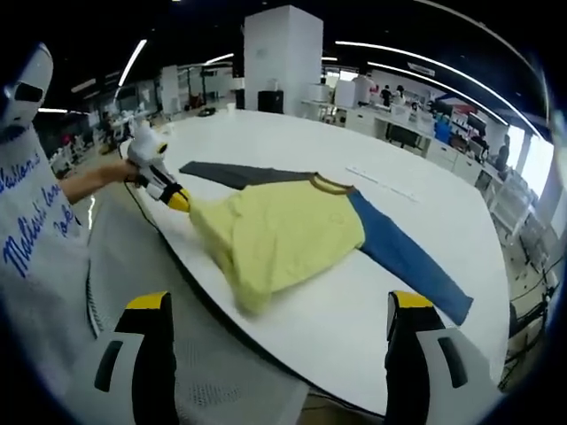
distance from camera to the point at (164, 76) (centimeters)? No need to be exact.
398 centimeters
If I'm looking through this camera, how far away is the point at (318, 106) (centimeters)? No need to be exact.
312 centimeters
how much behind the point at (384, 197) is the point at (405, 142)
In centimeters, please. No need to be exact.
202 centimeters
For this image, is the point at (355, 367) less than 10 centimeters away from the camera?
no
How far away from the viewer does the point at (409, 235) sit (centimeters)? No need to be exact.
38 centimeters
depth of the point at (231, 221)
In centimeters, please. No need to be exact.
40 centimeters
